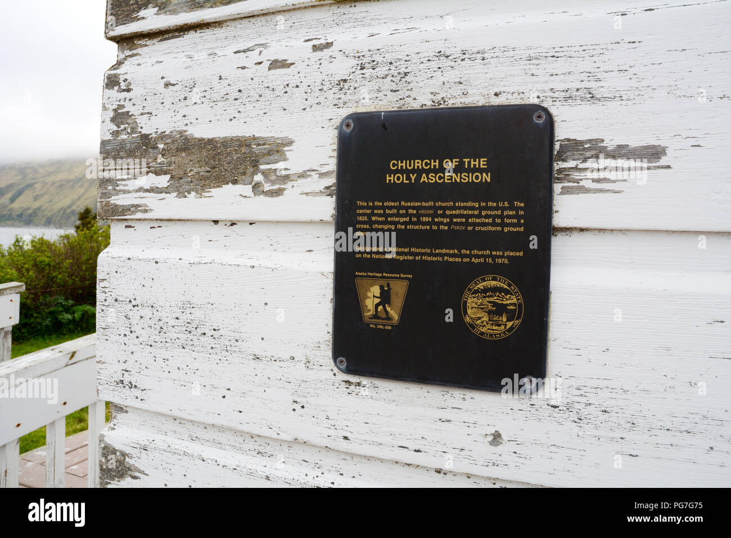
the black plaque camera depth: 549 millimetres
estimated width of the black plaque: 239 millimetres
